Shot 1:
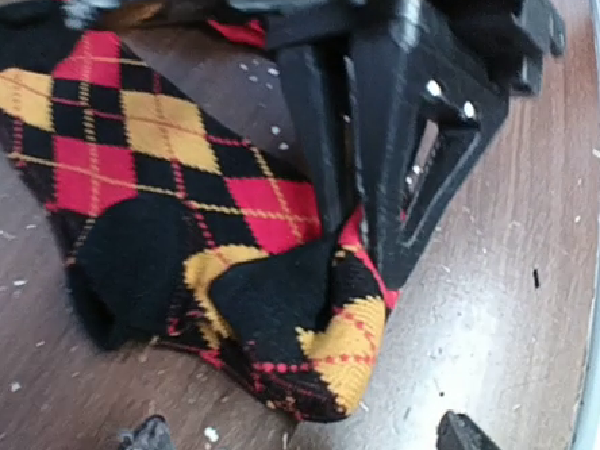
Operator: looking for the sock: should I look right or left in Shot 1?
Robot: left
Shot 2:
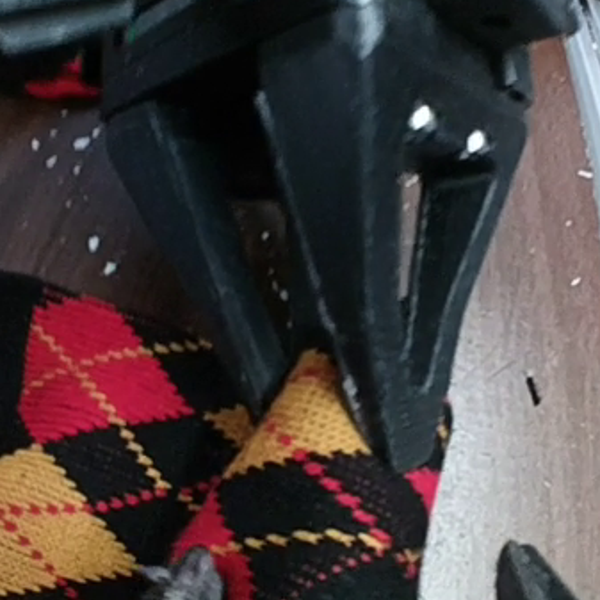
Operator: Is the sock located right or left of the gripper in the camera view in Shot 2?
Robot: left
